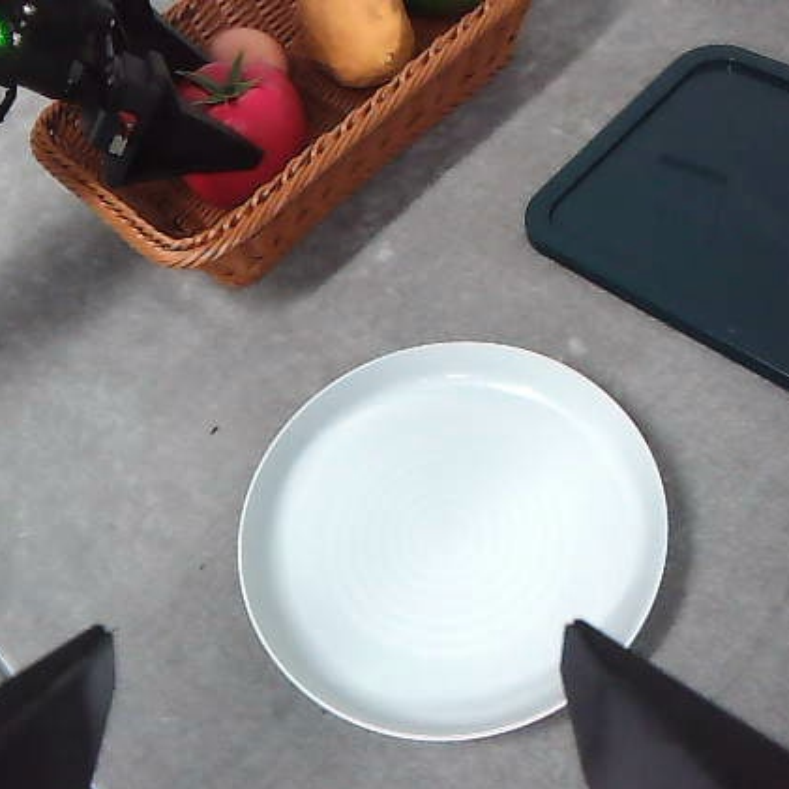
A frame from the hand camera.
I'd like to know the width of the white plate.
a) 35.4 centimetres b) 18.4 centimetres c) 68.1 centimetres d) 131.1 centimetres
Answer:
b) 18.4 centimetres
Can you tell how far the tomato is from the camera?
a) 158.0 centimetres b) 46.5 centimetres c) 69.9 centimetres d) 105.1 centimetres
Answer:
b) 46.5 centimetres
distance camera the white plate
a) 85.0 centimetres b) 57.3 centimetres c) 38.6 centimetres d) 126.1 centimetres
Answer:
c) 38.6 centimetres
